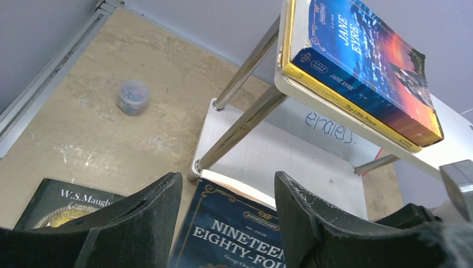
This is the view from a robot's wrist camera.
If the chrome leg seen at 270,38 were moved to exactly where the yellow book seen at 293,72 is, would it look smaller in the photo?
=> No
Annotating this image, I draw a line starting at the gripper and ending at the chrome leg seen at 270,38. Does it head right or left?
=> Right
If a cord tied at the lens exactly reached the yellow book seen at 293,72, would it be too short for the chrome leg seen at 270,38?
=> Yes
